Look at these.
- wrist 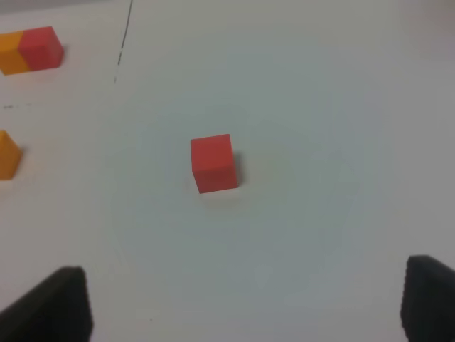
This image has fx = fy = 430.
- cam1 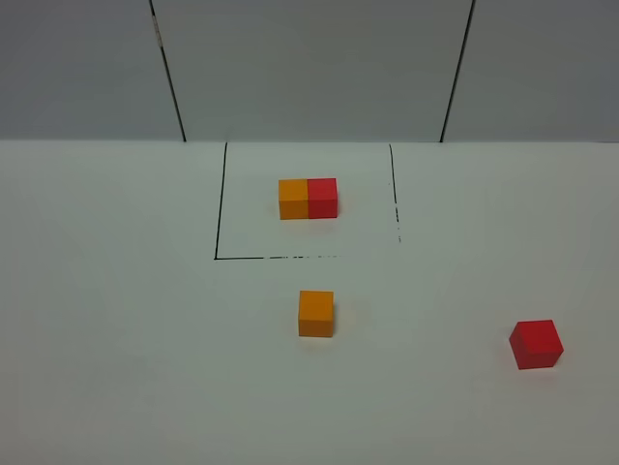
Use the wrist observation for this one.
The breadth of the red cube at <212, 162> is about 4.0 cm.
